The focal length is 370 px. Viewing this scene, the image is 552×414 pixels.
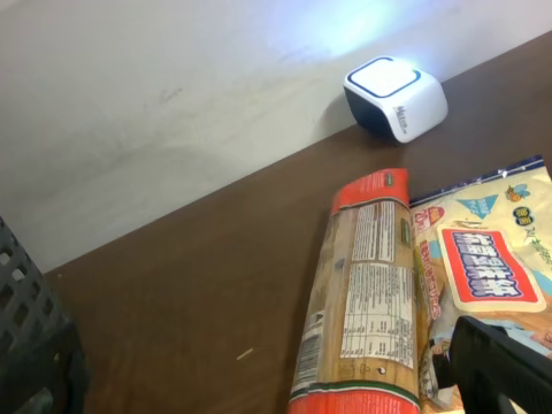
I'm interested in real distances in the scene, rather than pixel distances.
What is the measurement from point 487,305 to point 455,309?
1.7 centimetres

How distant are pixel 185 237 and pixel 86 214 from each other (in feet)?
0.62

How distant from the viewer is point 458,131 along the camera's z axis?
1.541 feet

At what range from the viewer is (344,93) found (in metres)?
0.58

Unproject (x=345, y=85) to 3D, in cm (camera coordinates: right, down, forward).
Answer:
(9.8, -17.1, 52.8)

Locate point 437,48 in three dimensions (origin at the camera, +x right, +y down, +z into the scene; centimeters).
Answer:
(25.1, -24.6, 58.1)

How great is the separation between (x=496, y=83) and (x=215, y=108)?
1.332 ft

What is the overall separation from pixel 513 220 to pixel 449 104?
29.7 centimetres

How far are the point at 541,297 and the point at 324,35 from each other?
1.469ft

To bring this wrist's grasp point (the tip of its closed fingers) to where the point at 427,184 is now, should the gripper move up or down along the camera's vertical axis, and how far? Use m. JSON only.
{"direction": "up", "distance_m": 0.058}

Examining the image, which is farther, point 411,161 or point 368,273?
point 411,161

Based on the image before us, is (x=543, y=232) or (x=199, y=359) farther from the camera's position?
(x=199, y=359)

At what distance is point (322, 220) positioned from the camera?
0.43 meters

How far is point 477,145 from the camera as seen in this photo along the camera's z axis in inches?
16.93

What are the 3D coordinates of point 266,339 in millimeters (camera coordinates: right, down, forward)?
(-8, 114, 319)

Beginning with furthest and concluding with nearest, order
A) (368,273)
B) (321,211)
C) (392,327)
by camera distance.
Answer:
(321,211) > (368,273) > (392,327)

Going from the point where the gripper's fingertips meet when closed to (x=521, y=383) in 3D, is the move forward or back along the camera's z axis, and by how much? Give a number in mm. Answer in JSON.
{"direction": "back", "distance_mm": 25}

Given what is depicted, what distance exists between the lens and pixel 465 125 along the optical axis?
472mm

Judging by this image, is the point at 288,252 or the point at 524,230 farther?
the point at 288,252

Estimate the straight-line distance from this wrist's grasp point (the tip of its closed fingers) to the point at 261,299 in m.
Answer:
0.27

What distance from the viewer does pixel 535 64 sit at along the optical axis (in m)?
0.53

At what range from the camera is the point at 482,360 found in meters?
0.08

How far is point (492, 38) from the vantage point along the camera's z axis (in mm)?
591

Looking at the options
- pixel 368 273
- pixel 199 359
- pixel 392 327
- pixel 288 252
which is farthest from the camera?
pixel 288 252

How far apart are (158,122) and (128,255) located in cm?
20.3

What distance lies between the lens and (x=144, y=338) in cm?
38.3

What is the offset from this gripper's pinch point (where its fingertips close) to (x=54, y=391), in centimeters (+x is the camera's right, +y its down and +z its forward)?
(-4.8, 0.8, -1.2)
